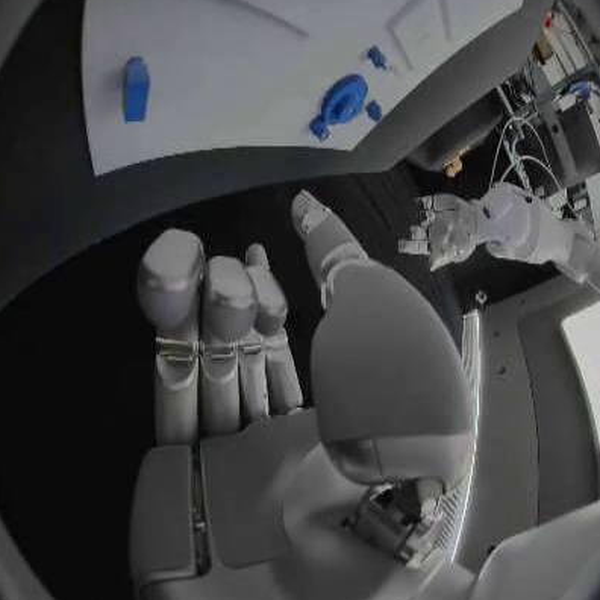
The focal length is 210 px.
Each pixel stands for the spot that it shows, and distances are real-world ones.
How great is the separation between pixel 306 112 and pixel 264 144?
5.7 cm

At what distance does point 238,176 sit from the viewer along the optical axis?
0.809ft

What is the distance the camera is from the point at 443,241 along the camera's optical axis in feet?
0.998

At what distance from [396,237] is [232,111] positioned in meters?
1.509

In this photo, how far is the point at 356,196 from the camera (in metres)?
1.188

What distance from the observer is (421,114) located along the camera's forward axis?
13.60 inches

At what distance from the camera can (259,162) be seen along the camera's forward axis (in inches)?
9.69

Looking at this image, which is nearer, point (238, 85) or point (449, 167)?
point (238, 85)

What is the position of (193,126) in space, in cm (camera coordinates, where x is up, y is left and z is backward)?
(11.2, 8.7, -12.9)

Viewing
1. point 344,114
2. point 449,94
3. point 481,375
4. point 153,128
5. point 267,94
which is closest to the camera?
point 153,128

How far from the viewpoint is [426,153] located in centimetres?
101.2

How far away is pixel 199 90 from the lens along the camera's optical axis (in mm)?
104

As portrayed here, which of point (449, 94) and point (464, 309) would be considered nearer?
point (449, 94)

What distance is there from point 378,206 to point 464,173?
1760mm

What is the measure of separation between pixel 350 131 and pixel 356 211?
92.6 cm

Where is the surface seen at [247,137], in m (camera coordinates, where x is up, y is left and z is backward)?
(0.136, 0.055, -0.184)

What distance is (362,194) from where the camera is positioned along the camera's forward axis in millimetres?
1240

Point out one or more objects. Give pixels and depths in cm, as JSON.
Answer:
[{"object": "gear", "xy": [346, 96], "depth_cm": 17.6}]
